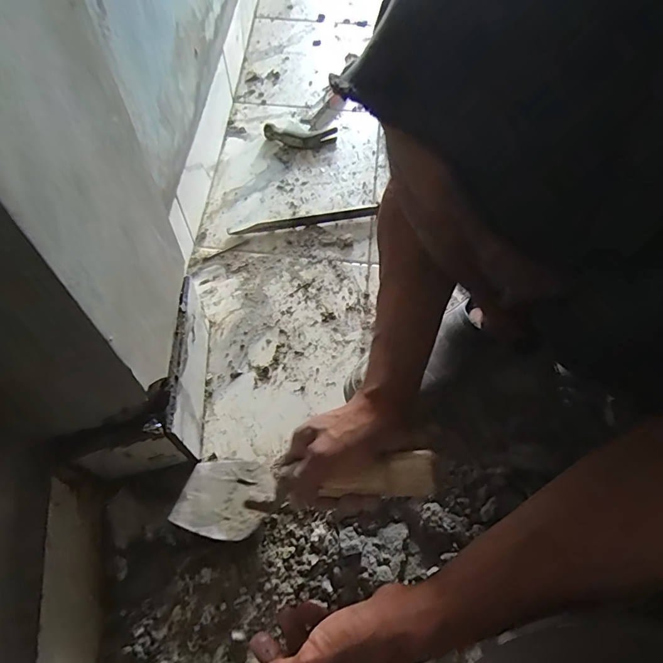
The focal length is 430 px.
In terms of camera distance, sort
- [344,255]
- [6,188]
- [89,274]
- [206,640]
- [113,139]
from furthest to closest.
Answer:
[344,255]
[206,640]
[113,139]
[89,274]
[6,188]

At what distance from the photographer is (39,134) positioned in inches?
7.98

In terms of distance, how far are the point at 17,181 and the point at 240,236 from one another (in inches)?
17.74

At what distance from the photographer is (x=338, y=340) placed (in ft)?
1.764

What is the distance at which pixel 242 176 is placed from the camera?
2.336 feet

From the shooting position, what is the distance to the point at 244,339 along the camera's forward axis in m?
0.533

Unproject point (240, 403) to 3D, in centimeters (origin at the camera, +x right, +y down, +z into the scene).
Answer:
(-10.4, 8.3, 48.9)

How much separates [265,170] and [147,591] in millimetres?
614

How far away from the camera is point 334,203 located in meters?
0.680

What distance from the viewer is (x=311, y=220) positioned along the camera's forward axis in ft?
2.101

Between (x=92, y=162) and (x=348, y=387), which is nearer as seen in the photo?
(x=92, y=162)

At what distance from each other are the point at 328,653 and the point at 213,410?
0.275 metres

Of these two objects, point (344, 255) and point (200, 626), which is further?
point (344, 255)

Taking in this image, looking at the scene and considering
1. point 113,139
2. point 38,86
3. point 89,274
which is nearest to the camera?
point 38,86

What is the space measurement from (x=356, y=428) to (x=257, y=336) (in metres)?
0.241

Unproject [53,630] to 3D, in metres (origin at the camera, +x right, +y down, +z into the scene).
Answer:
(-0.226, 0.243, 0.346)

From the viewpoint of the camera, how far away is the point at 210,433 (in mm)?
466

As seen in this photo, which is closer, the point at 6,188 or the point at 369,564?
the point at 6,188

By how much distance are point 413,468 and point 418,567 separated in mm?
128

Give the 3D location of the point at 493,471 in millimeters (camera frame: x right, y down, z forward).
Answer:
(164, 141, 430)

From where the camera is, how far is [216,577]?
0.390 metres

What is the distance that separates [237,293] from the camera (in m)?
0.574

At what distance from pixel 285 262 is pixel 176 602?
41.6 cm
